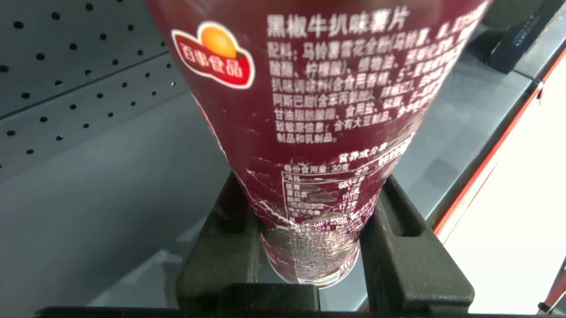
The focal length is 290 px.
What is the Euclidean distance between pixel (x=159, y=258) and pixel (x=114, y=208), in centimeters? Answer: 5.6 centimeters
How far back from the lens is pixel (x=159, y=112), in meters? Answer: 0.294 meters
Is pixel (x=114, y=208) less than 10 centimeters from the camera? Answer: no
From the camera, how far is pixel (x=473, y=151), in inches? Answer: 12.8 inches
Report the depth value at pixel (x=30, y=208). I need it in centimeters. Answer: 21.3 centimeters
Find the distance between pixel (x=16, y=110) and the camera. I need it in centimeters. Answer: 22.3 centimeters
